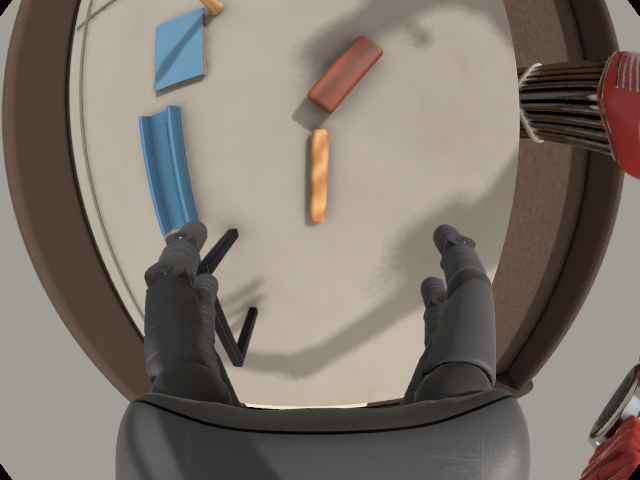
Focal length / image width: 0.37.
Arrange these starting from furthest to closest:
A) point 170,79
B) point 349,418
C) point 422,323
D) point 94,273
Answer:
point 94,273, point 422,323, point 170,79, point 349,418

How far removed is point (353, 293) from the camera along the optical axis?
458mm

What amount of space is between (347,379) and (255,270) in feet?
1.416

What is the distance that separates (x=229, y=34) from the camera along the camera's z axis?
0.838 ft

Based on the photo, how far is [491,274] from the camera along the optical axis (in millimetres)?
447

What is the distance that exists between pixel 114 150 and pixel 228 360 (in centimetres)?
59.4

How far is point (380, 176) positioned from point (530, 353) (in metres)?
2.999

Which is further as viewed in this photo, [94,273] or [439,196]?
[94,273]

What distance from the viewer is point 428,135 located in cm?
33.0

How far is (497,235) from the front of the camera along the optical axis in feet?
1.329

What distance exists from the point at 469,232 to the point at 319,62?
40.8 centimetres

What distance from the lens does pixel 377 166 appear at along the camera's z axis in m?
0.355

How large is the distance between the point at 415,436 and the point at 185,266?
0.275 feet

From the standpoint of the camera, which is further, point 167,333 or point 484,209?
point 484,209

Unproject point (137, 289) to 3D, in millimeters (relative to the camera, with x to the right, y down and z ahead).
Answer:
(-467, 127, 466)

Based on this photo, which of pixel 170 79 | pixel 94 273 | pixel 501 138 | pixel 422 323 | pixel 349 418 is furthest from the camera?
pixel 94 273

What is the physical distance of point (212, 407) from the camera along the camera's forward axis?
0.103 ft

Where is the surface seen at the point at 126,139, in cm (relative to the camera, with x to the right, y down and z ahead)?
(-37.5, -19.5, 31.7)

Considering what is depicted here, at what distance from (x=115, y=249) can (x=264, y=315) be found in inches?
15.98

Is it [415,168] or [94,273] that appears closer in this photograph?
[415,168]

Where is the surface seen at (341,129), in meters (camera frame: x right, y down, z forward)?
(0.033, -0.168, 0.331)

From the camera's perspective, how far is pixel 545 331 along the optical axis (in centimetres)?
152.2

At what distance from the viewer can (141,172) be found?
34.8 centimetres
